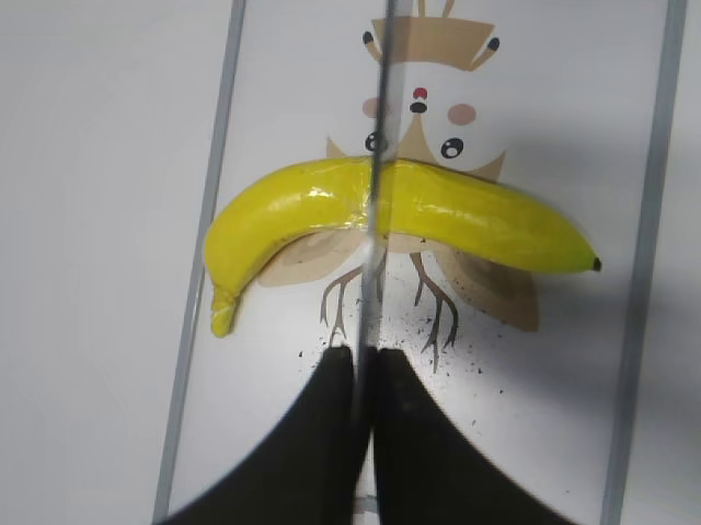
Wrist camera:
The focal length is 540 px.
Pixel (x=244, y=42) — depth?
About 0.291 m from the camera.
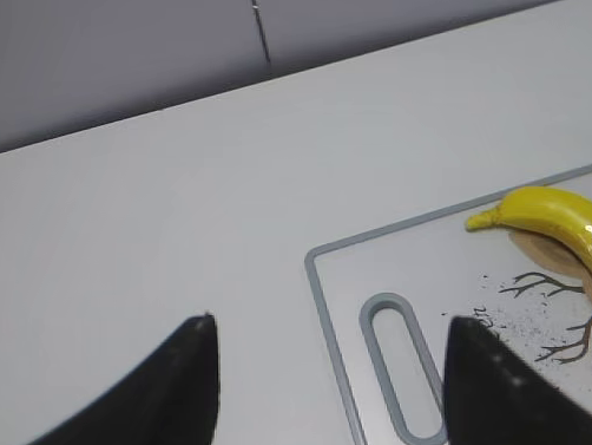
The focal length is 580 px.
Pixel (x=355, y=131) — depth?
About 0.548 m from the camera.
